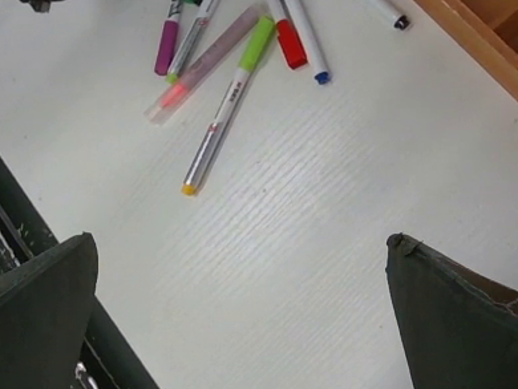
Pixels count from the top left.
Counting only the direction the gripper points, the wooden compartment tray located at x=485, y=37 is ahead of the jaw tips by 6 in.
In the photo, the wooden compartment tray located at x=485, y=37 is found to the right of the gripper.
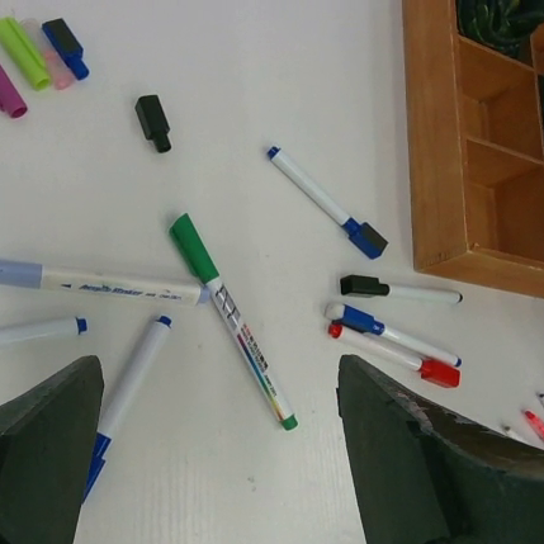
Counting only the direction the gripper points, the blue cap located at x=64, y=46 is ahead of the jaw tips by 8 in.
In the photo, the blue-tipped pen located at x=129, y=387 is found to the left of the gripper.
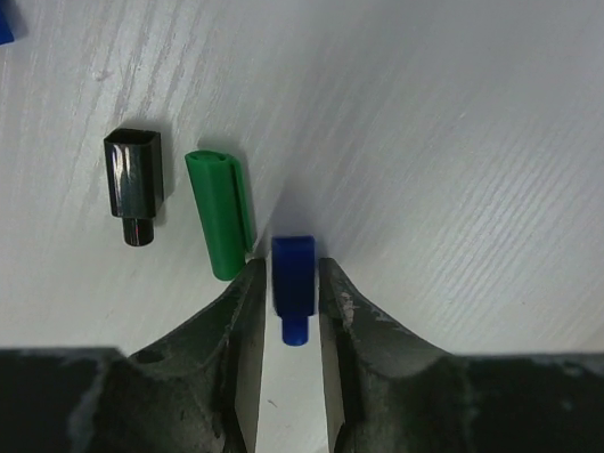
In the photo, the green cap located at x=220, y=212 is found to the left of the gripper.
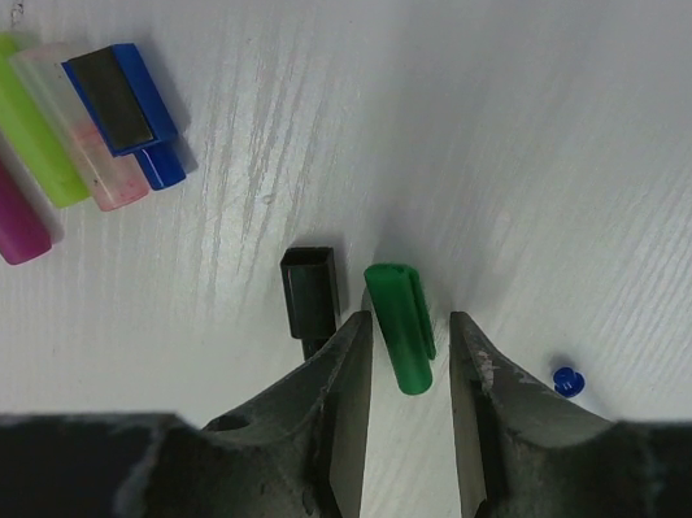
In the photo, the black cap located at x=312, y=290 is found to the left of the gripper.
